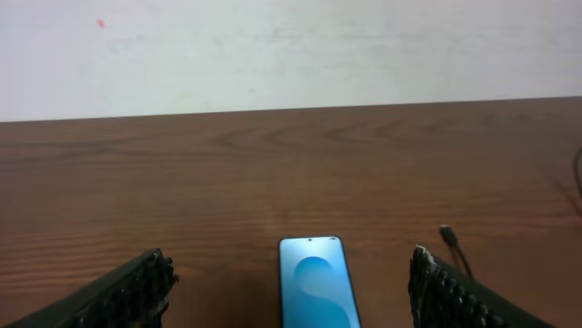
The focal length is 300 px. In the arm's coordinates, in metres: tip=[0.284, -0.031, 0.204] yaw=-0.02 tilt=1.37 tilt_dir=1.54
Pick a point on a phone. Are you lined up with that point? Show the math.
Phone: pixel (318, 300)
Spot straight below the gripper: below the picture
Offset right in the picture ≈ 0.032 m
Offset up in the picture ≈ 0.095 m
Picture right, in the arm's axes = (cos(yaw), sin(yaw)) = (cos(-0.02), sin(-0.02)) = (1.000, -0.020)
Picture up, in the arm's axes = (-sin(yaw), cos(yaw)) = (0.020, 1.000)
Move = offset right × picture right + offset up × picture up = 0.032 × (1.000, -0.020) + 0.095 × (0.020, 1.000) = (0.034, 0.094) m
Target = tip + move = (0.284, -0.031) + (0.034, 0.094) = (0.318, 0.063) m
Length of the move = √(0.034² + 0.094²) = 0.100 m
Lined up (within 0.02 m)? 0.100 ≥ 0.02, so no
